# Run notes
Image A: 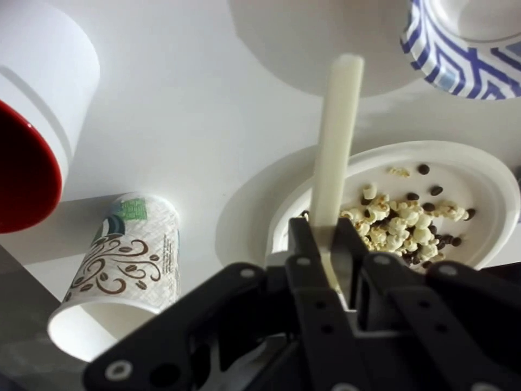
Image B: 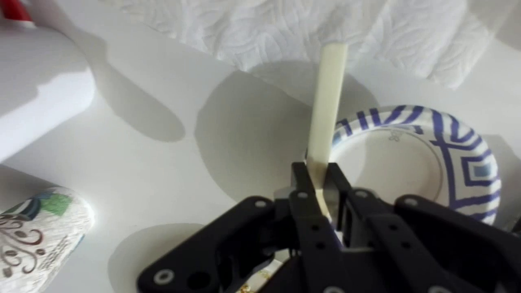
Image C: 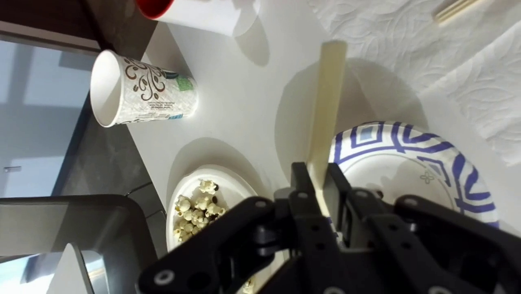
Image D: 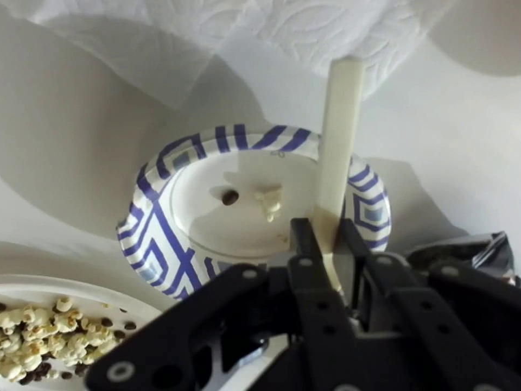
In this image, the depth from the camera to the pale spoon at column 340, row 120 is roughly 14.0 cm.
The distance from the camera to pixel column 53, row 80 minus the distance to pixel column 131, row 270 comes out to -10.2 cm.
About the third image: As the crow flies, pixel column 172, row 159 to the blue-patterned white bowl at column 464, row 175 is 38.6 cm.
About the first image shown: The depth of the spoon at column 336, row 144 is 14.4 cm.
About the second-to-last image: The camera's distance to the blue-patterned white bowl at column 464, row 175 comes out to 19.3 cm.
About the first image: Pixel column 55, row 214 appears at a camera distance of 34.1 cm.
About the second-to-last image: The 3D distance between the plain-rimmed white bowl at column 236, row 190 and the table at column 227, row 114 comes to 9.8 cm.
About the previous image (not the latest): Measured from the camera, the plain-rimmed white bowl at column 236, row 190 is 36.4 cm away.
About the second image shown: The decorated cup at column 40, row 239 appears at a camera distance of 25.1 cm.
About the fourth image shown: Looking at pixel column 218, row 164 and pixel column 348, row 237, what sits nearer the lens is pixel column 348, row 237.
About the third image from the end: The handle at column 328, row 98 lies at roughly 14.5 cm from the camera.
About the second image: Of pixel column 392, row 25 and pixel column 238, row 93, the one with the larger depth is pixel column 238, row 93.
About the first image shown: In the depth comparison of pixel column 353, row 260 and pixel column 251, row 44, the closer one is pixel column 353, row 260.
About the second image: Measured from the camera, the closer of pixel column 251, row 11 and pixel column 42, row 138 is pixel column 251, row 11.
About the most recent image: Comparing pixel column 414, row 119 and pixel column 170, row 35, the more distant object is pixel column 414, row 119.
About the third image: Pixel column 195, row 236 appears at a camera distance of 10.2 cm.
